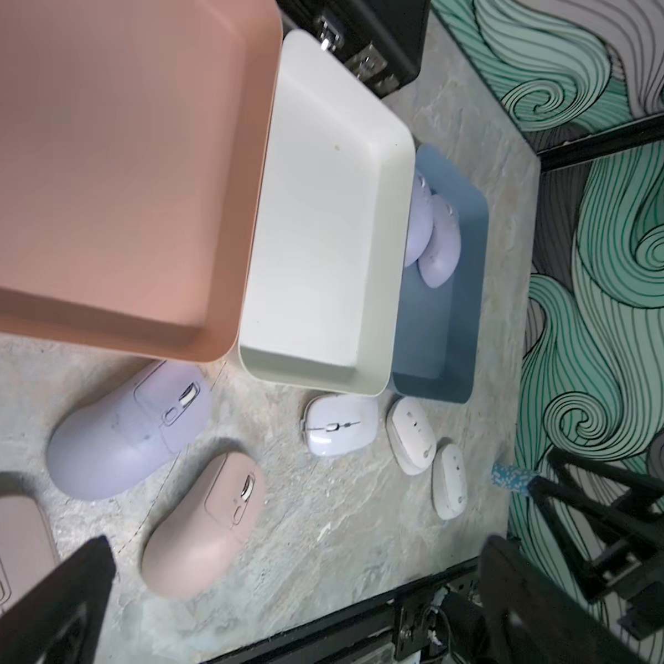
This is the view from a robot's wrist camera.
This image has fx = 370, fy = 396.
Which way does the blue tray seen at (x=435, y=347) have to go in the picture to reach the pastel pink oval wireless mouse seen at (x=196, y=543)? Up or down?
down
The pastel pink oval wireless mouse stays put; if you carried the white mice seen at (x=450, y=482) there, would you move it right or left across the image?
left
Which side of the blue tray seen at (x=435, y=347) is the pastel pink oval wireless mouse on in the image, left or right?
left
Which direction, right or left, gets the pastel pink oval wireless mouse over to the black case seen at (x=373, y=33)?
right
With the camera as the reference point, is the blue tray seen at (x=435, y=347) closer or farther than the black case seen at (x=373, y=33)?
farther
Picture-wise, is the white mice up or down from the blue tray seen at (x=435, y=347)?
down
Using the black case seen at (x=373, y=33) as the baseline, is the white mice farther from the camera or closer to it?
farther
